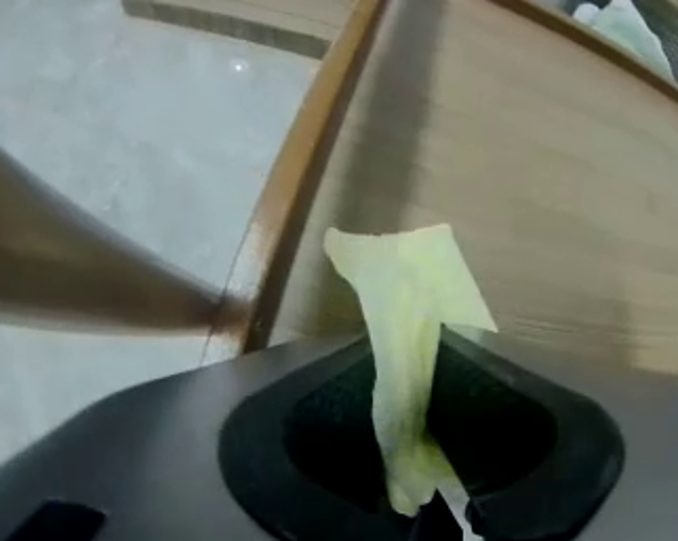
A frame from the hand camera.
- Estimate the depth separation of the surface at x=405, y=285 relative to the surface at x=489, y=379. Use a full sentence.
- Seen from the camera, the surface at x=405, y=285 lies further off than the surface at x=489, y=379 by about 3.5 cm.
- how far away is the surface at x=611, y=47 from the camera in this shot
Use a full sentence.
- The surface at x=611, y=47 sits 15.7 cm from the camera.
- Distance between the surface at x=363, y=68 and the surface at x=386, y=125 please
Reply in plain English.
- Straight-line distance, the surface at x=363, y=68 to the surface at x=386, y=125: 3.7 cm.
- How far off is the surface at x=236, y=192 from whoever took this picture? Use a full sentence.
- Along the camera's viewing axis, the surface at x=236, y=192 is 80.3 cm out.
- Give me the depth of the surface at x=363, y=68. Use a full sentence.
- The picture puts the surface at x=363, y=68 at a depth of 14.1 cm.
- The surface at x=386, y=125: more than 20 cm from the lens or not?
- Nope
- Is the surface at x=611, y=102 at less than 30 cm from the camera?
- Yep
